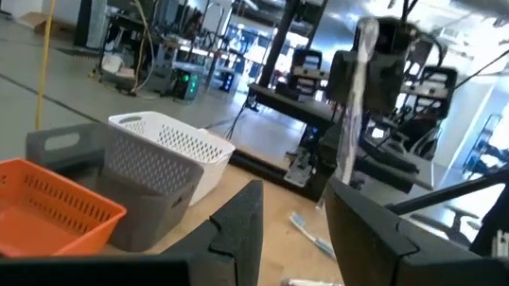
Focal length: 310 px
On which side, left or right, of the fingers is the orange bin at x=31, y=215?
left
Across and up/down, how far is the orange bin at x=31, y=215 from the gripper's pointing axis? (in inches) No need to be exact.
left by 11, down by 6
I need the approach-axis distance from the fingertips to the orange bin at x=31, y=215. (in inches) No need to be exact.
8
